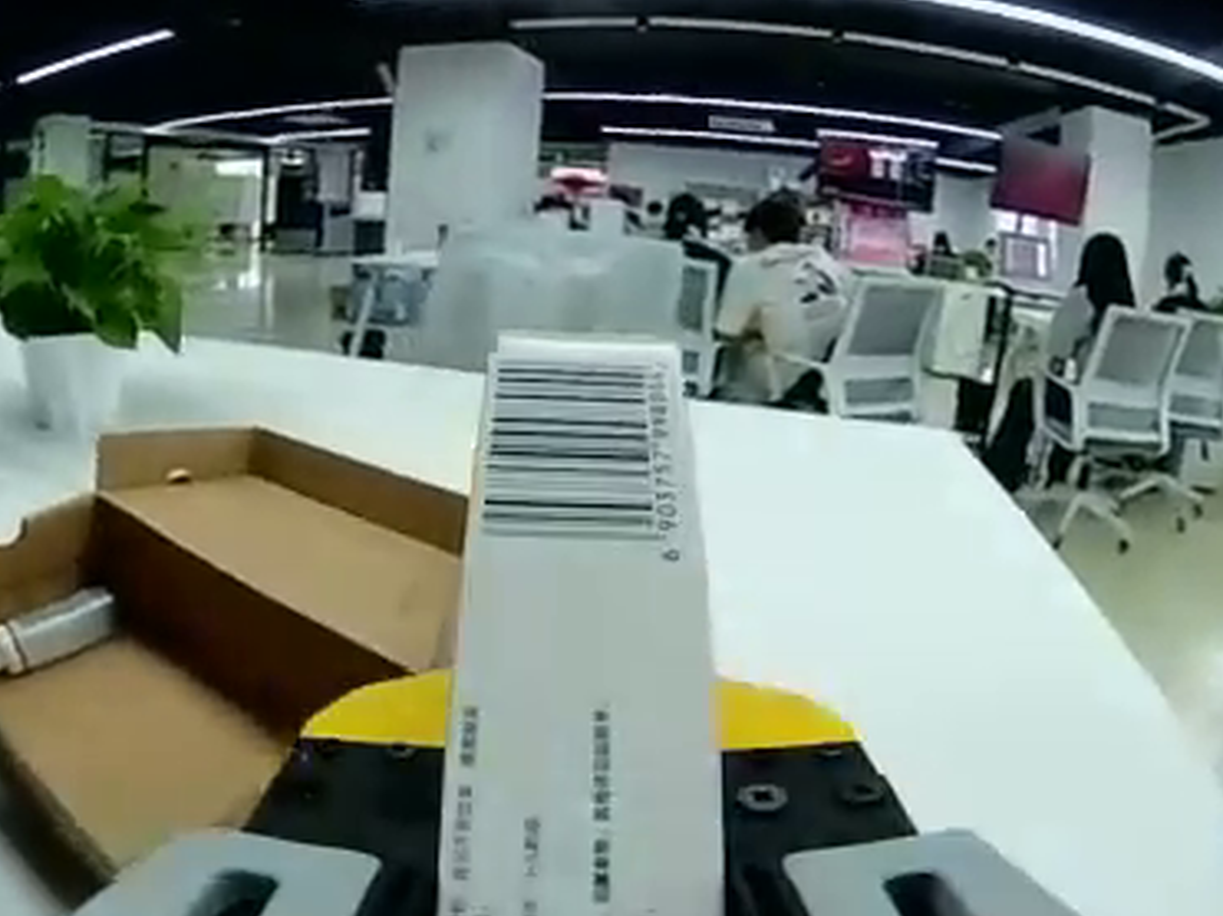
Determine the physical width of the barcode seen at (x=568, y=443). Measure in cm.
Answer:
Probably around 2.1 centimetres.
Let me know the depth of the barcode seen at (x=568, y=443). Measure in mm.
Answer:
Roughly 89 millimetres from the viewpoint.
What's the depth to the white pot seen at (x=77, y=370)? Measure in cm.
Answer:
Close to 73.0 centimetres.
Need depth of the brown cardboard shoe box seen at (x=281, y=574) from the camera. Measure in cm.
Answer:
Roughly 34.4 centimetres.
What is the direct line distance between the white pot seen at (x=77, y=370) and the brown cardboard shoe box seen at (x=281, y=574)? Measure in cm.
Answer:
Looks like 59.9 centimetres.
